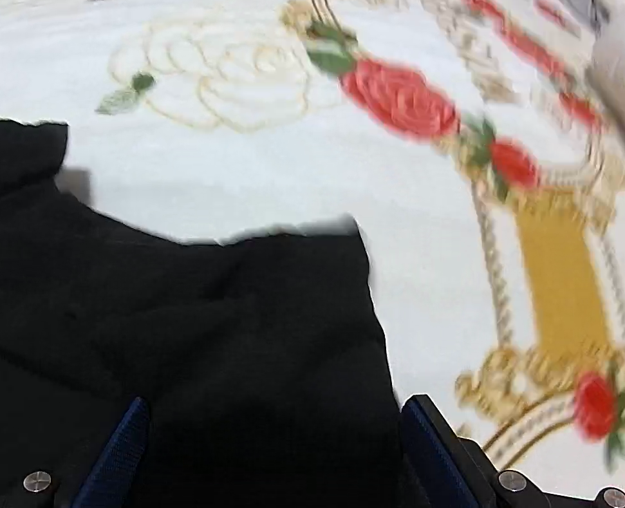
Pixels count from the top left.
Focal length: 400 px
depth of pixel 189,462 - 12.0 centimetres
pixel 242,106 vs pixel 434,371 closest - Pixel 434,371
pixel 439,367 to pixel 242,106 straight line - 20.1 centimetres
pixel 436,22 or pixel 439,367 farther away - Pixel 436,22
